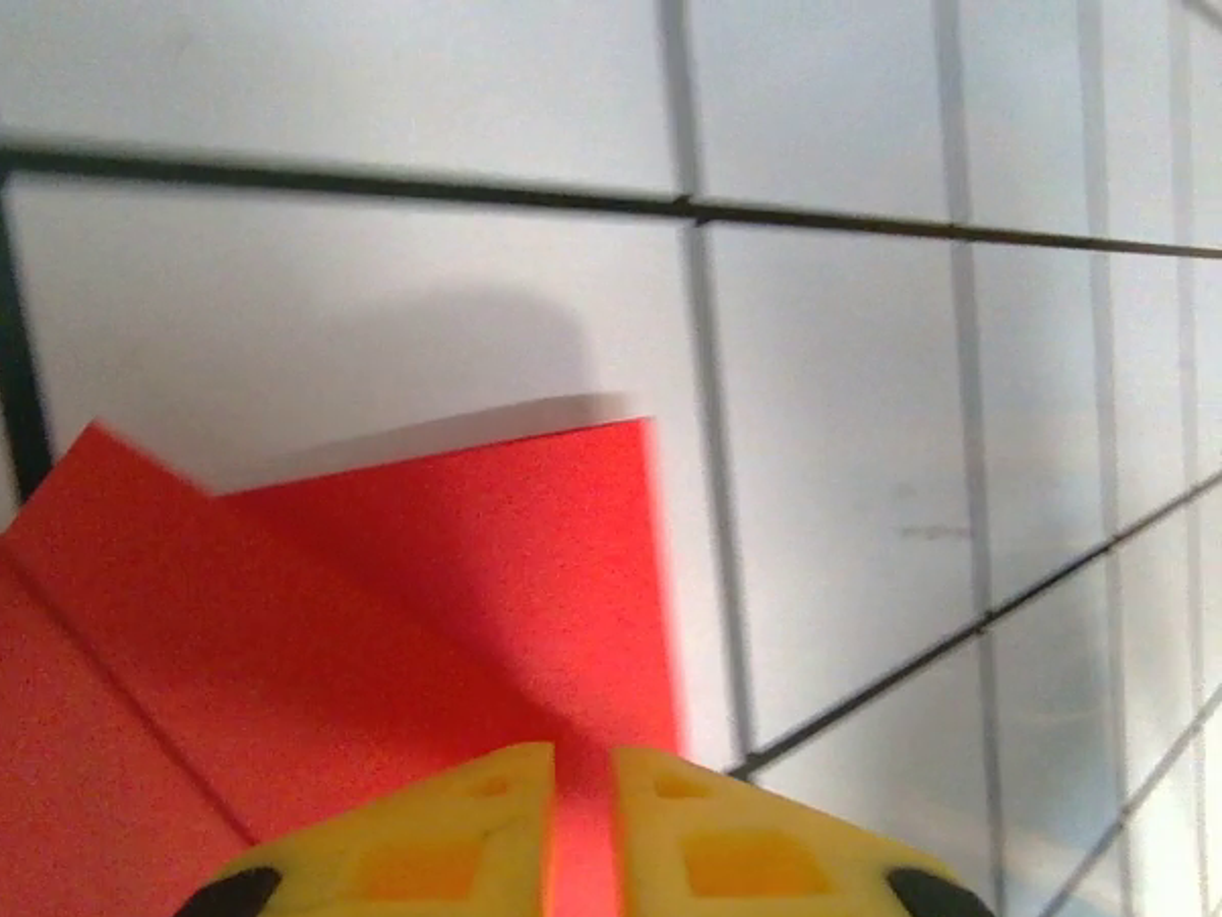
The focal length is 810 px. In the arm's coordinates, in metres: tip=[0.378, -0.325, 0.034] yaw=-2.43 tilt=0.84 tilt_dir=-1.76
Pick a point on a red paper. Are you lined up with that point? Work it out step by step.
Red paper: pixel (389, 590)
Where the gripper would land, going straight down: (495, 752)
Error right in the image ≈ -0.015 m
Error up in the image ≈ 0.022 m
Image right, in the arm's axes = (cos(yaw), sin(yaw)) = (cos(-2.43), sin(-2.43)) = (-0.757, -0.653)
Image up, in the arm's axes = (-sin(yaw), cos(yaw)) = (0.653, -0.757)
Move = error right · image right + error up · image up = -0.015 · (-0.757, -0.653) + 0.022 · (0.653, -0.757) = (0.026, -0.007) m
Target = tip + move = (0.378, -0.325) + (0.026, -0.007) = (0.404, -0.332) m
Length of the move = √(0.026² + (-0.007)²) = 0.027 m
Lined up (within 0.02 m)? 0.027 ≥ 0.02, so no
